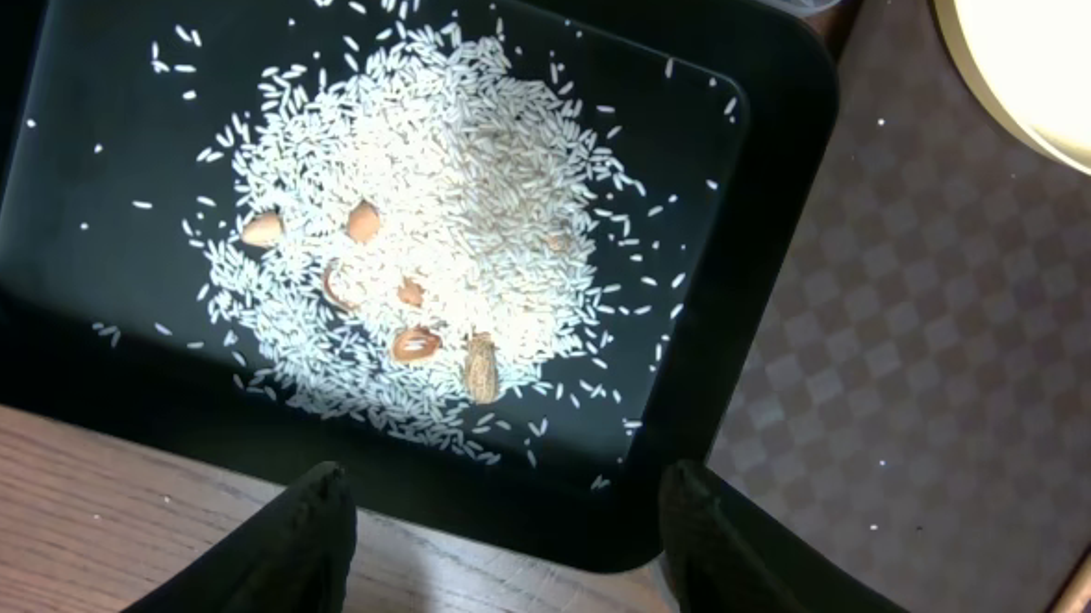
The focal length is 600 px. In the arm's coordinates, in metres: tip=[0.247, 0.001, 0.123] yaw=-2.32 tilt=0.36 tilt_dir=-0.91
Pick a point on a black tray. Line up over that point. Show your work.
Black tray: pixel (6, 345)
Where the gripper would land: (479, 337)
Gap right in the picture ≈ -0.168 m
Gap up in the picture ≈ -0.002 m
Picture right, in the arm's axes = (cos(yaw), sin(yaw)) = (cos(-2.32), sin(-2.32)) = (-0.681, -0.732)
Picture up, in the arm's axes = (-sin(yaw), cos(yaw)) = (0.732, -0.681)
Move = gap right × picture right + gap up × picture up = -0.168 × (-0.681, -0.732) + (-0.002) × (0.732, -0.681) = (0.113, 0.124) m
Goal = tip + move = (0.247, 0.001) + (0.113, 0.124) = (0.360, 0.125) m
Length of the move = √(0.113² + 0.124²) = 0.168 m
Lined up already (within 0.02 m)? 0.168 ≥ 0.02, so no
